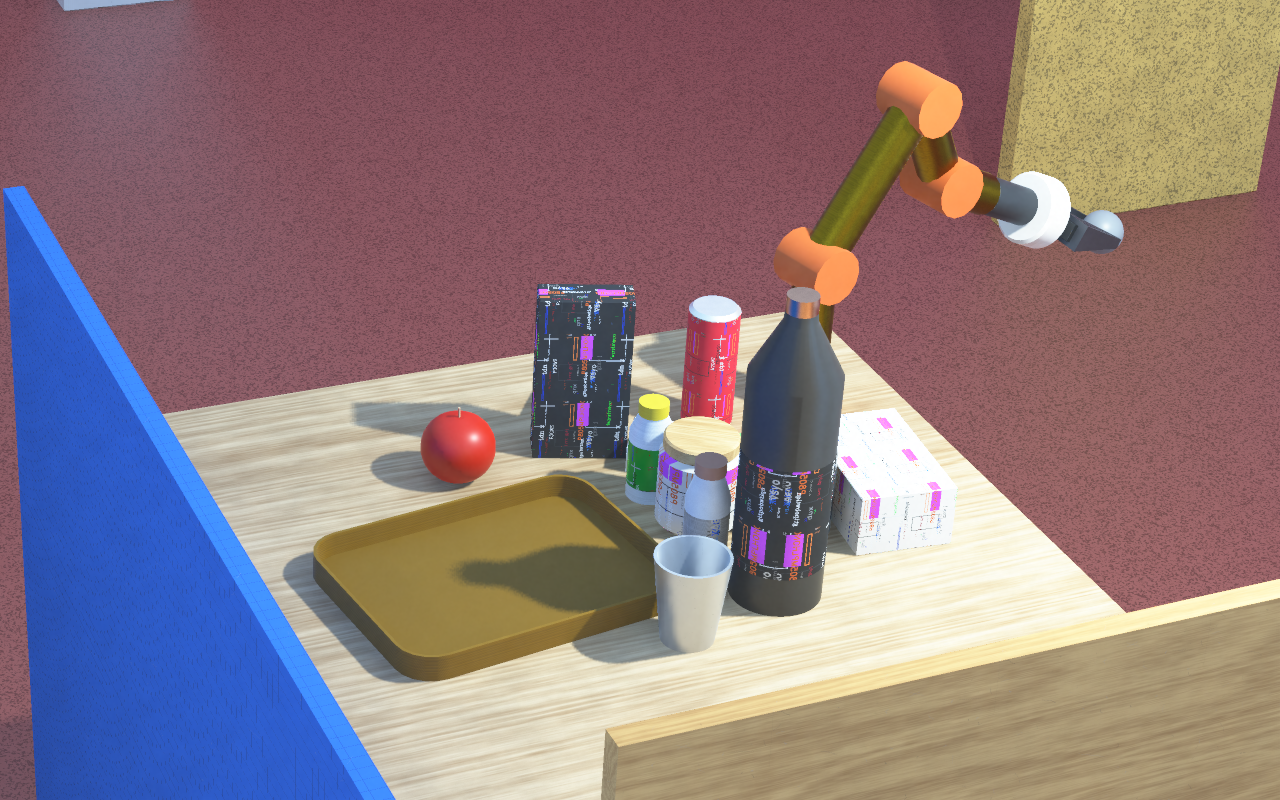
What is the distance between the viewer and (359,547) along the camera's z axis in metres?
2.685

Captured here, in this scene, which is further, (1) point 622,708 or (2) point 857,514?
(2) point 857,514

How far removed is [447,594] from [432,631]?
6.2cm

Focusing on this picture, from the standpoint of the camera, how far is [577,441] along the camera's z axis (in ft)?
9.344

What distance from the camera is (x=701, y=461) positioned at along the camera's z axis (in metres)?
2.619

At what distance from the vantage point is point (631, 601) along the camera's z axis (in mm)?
2594

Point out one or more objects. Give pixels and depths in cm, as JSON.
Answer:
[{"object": "box", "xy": [582, 370], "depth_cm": 280.8}]

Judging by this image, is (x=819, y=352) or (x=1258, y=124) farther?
(x=1258, y=124)

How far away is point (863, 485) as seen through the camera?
2.722 metres

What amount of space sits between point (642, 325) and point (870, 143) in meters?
1.895

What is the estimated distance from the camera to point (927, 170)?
293.3cm

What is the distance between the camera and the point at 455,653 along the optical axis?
2.505m

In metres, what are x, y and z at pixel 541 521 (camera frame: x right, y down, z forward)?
(-0.095, 0.117, 2.746)

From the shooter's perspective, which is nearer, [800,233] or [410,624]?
[410,624]

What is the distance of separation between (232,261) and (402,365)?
17.99 inches

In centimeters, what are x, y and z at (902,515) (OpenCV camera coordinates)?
(25.0, 11.0, 272.5)

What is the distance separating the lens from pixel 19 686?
376.6cm

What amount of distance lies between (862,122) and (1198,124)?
668 mm
